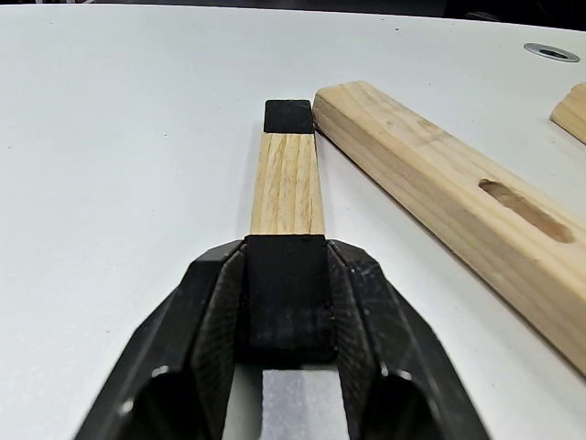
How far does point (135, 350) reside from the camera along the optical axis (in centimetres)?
5.9

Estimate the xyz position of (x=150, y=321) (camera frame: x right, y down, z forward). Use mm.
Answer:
(-31, 19, 61)

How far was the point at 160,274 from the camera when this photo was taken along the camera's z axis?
0.097m

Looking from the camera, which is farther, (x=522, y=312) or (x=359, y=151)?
(x=359, y=151)

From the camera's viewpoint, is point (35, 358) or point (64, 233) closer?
point (35, 358)

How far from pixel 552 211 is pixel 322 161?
94 millimetres

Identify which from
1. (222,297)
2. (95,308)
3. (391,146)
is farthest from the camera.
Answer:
(391,146)

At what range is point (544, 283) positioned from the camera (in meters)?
0.083

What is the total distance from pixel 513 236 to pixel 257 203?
8.9 cm

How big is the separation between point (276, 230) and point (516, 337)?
0.283 feet

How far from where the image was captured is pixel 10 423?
68mm

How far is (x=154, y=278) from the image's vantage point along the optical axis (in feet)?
0.317

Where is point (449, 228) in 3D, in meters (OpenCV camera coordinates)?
(0.060, -0.002, 0.106)

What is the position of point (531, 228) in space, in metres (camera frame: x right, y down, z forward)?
(0.079, -0.002, 0.091)

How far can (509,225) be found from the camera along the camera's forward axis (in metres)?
0.092

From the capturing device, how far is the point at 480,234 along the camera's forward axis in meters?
0.096

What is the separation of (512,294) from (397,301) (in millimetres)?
57

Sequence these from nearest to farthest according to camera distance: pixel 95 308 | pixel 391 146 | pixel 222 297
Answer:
pixel 222 297 → pixel 95 308 → pixel 391 146

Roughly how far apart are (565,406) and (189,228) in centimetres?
13.4

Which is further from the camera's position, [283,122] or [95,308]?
[283,122]

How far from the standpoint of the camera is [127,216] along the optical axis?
4.46 inches

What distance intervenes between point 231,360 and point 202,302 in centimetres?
2.2

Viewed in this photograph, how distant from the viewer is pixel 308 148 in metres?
0.133
